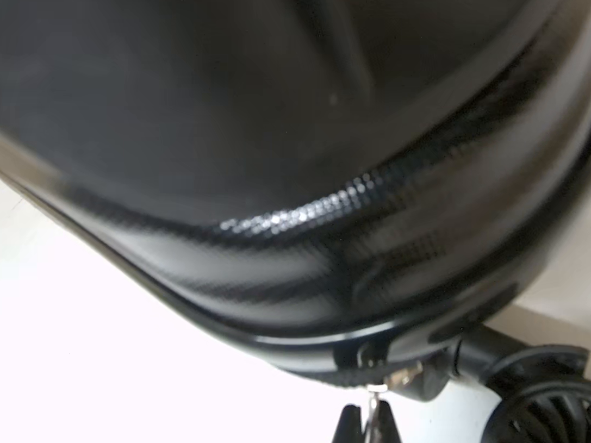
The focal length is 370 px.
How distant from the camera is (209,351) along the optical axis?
22.4cm

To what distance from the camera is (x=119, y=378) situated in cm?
24.6

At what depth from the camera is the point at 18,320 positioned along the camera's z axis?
0.34 meters

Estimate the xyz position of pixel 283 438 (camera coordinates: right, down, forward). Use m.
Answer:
(-0.004, 0.094, 0.174)

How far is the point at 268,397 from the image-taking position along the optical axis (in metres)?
0.19

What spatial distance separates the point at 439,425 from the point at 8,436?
0.892 ft

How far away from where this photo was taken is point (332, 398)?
0.17 metres

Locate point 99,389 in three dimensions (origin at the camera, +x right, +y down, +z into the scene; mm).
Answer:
(-119, 98, 250)

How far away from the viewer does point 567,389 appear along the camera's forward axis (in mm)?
108

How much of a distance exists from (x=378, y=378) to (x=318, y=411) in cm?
10.5

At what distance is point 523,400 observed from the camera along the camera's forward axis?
0.11m

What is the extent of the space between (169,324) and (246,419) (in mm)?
89

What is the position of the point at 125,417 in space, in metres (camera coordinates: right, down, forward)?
(-0.094, 0.104, 0.227)

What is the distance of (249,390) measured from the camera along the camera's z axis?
0.643 feet

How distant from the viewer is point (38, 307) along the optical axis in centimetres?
33.3

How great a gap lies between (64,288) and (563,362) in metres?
0.35

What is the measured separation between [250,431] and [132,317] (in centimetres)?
13.0
